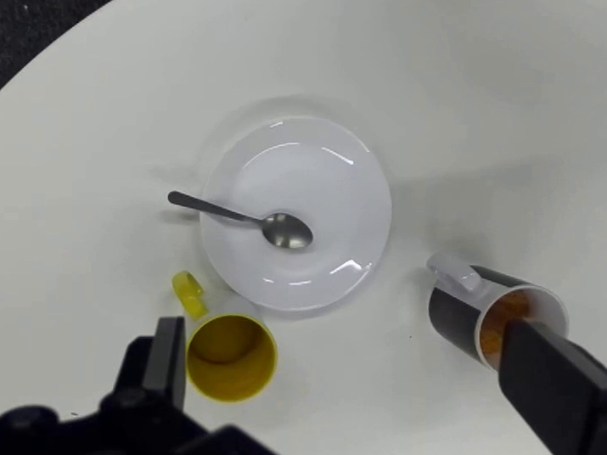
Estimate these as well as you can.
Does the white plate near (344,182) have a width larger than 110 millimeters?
yep
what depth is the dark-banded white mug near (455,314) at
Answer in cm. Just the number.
56
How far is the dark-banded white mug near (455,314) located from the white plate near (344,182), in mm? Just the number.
166
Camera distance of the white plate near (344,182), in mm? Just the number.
574
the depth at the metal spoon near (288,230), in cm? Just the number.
58
